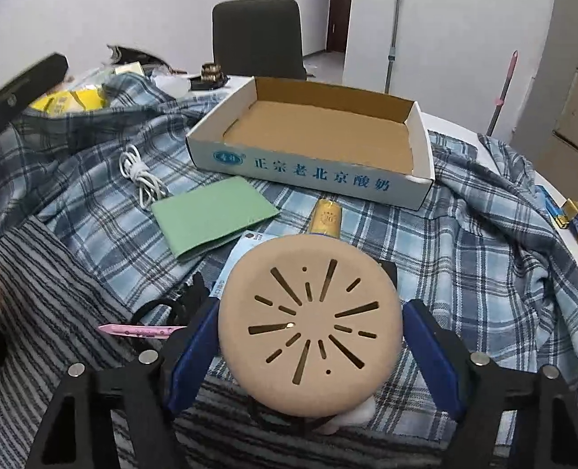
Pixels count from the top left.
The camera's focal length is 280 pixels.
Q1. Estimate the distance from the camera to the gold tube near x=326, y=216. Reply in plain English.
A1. Looks like 6.3in.

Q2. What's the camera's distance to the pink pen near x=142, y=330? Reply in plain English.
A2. Its depth is about 5.1in.

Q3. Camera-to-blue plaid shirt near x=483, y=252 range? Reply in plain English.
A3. I'd say 8.0in.

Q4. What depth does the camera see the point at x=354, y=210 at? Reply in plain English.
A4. 9.6in or so.

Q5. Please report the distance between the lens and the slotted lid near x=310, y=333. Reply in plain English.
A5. About 4.0in from the camera.

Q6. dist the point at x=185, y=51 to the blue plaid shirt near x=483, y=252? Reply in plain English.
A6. Just about 89.3in.

